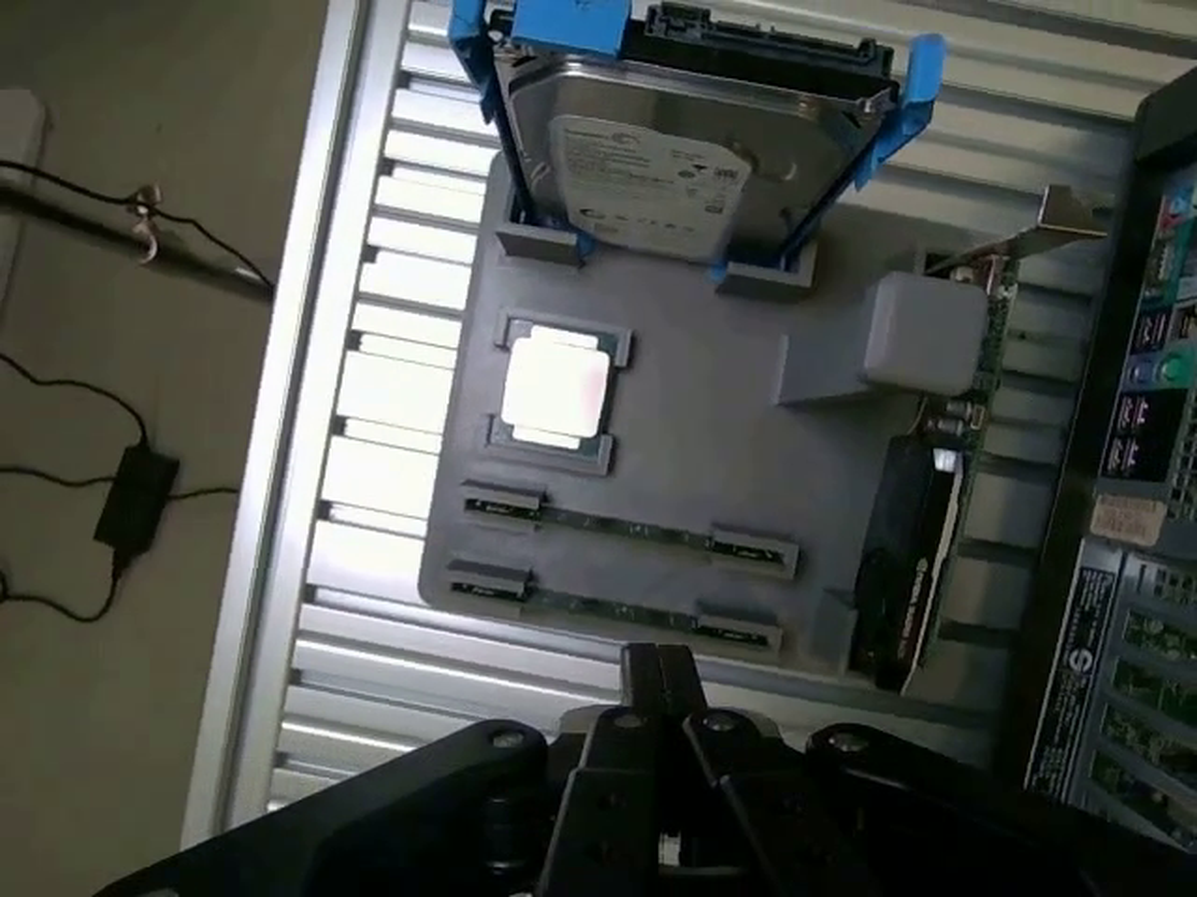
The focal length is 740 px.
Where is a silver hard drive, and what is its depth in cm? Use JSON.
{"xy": [655, 157], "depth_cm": 21.9}
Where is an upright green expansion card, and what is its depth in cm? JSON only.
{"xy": [926, 505], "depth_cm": 25.4}
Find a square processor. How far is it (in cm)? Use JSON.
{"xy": [556, 391], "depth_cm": 31.1}
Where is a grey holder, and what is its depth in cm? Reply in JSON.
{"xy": [747, 449], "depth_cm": 32.4}
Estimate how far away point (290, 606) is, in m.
0.339
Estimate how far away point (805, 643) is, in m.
0.327
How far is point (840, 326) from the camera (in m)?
0.232
